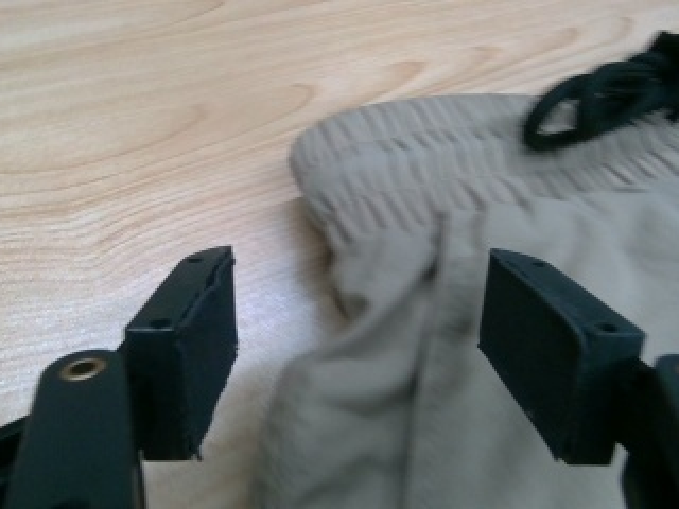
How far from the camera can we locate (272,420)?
0.101 meters

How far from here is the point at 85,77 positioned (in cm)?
17.0

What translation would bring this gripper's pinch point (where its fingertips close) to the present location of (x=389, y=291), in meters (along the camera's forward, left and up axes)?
(0.008, -0.010, -0.002)

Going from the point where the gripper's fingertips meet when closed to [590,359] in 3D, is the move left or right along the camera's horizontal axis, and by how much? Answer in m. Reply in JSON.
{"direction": "right", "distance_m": 0.034}

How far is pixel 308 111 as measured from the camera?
0.575 ft

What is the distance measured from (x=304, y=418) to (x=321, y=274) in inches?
2.02

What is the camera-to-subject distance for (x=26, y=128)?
0.508 feet

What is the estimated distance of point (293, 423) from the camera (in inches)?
3.77

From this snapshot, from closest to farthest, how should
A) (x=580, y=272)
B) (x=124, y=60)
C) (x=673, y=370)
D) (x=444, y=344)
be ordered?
(x=673, y=370) < (x=444, y=344) < (x=580, y=272) < (x=124, y=60)

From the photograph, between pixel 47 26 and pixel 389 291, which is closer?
pixel 389 291

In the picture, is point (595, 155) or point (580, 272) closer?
point (580, 272)

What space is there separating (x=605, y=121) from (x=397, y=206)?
9.3cm

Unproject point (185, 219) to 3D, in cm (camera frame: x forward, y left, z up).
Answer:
(14.5, 4.9, 1.1)

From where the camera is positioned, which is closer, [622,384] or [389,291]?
[622,384]

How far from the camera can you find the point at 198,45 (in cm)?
18.6

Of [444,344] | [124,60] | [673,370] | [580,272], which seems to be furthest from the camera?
[124,60]

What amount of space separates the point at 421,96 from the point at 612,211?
0.082 meters

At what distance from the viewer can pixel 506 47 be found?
21.0 cm

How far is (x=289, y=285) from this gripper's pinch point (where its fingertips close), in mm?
31

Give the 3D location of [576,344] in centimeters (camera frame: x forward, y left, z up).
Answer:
(7.1, -3.5, -1.4)

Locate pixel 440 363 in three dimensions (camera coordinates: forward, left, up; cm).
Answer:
(10.8, -2.3, -2.5)

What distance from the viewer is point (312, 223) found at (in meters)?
0.147

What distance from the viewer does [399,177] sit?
0.154 metres

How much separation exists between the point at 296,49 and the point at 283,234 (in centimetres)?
9.1

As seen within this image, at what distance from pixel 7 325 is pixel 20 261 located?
0.79 inches

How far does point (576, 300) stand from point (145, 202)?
0.125 meters

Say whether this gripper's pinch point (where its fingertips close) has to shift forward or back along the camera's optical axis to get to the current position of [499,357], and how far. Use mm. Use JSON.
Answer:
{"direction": "back", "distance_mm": 20}
